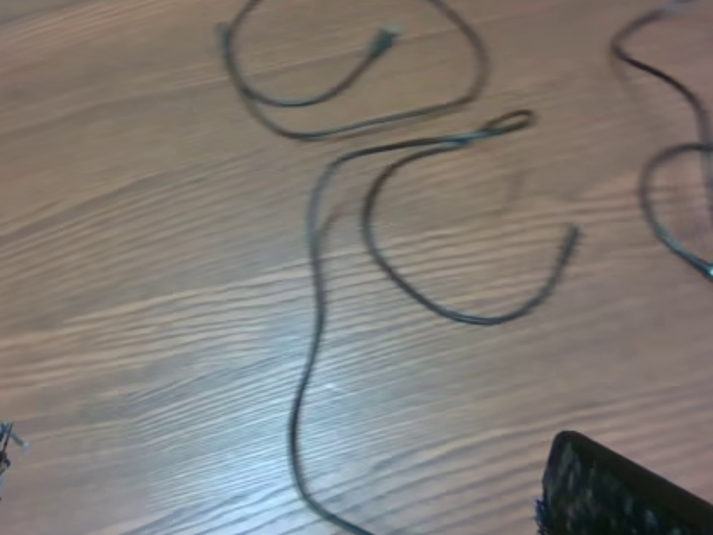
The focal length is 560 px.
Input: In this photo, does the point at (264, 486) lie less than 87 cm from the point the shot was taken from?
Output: yes
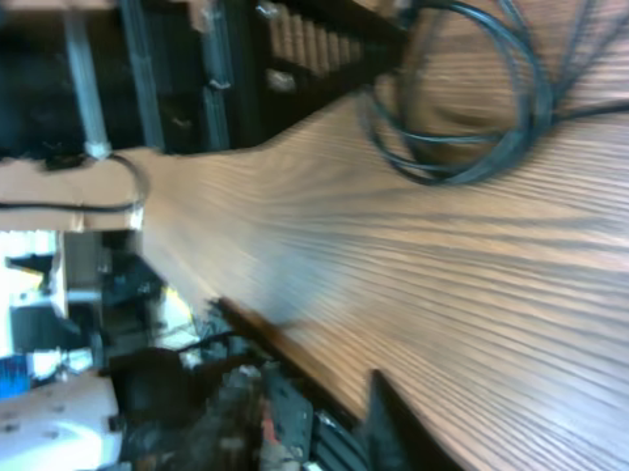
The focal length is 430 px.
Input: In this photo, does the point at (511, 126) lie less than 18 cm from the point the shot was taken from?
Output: no
